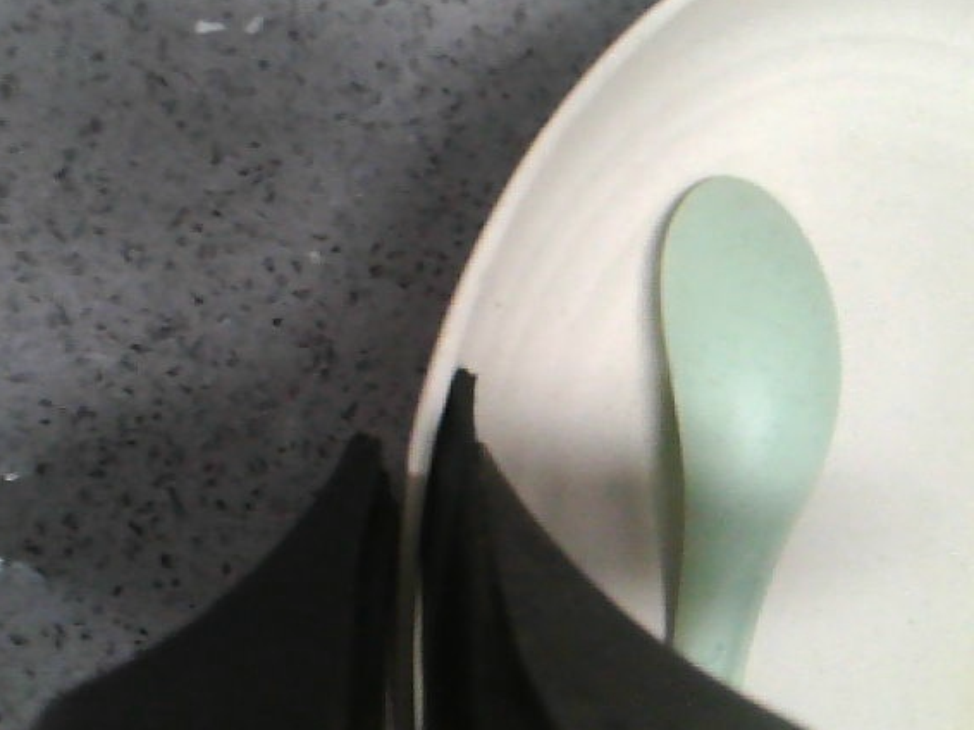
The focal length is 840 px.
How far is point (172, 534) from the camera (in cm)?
15.2
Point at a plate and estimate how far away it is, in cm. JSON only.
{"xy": [804, 68], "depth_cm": 17.0}
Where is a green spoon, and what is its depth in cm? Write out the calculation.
Pixel: (745, 300)
Opposite edges: (744, 180), (760, 609)
Apparent size = √((760 − 744)² + (609 − 180)²) = 429 px
Actual size ≈ 8.8 cm
Distance from the camera = focal length × actual size ÷ apparent size = 840 × 8.8 ÷ 429 = 17.2 cm
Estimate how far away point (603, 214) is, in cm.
16.1
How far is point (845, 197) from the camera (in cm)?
18.1
